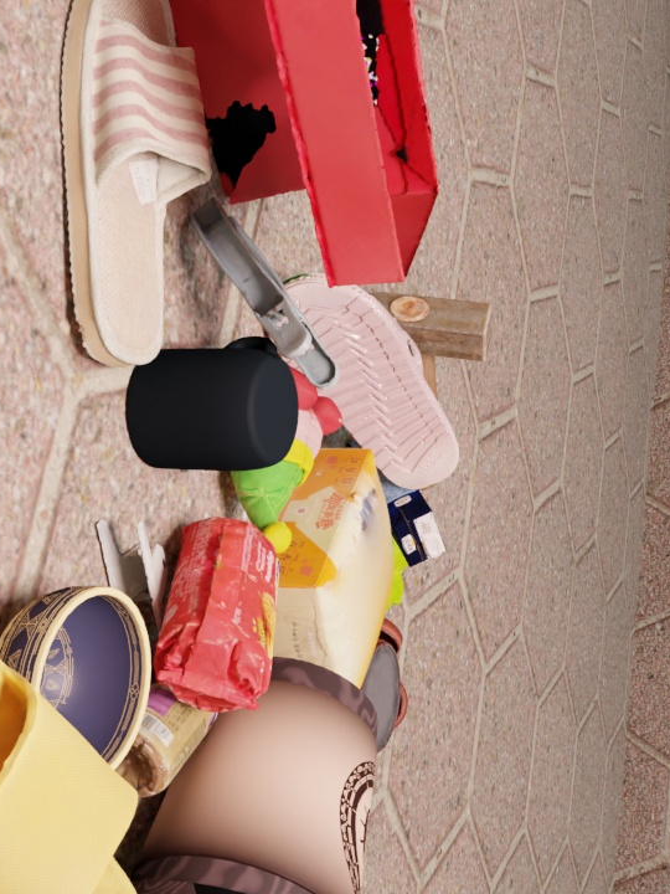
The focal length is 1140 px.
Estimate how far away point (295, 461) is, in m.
0.83
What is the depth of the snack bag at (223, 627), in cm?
77.7
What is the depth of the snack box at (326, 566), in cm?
96.2
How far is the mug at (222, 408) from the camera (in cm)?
80.0
